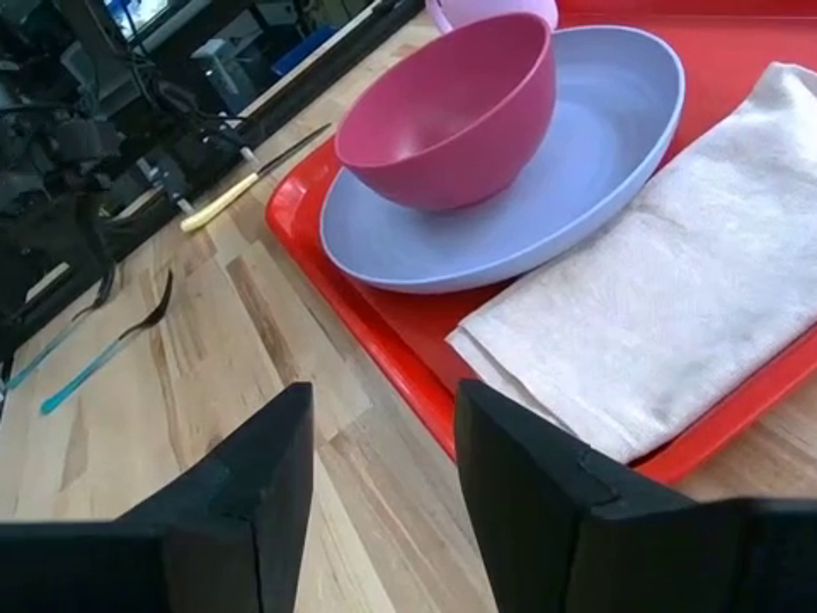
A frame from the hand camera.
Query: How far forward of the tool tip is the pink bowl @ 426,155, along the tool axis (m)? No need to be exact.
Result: approx. 0.23 m
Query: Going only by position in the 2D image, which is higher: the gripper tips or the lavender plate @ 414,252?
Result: the lavender plate @ 414,252
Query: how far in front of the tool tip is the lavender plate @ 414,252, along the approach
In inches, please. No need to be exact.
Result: approx. 11 in
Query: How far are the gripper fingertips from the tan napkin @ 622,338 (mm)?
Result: approx. 198 mm
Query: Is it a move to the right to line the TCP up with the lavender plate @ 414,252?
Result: yep
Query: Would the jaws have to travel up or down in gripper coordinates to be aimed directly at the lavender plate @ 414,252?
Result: down
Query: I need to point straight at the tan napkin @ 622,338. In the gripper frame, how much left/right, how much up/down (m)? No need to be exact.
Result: 0.13 m right and 0.05 m down
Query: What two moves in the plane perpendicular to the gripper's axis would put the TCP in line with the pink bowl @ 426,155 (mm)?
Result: 44 mm right and 27 mm up
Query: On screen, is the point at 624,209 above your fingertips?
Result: yep
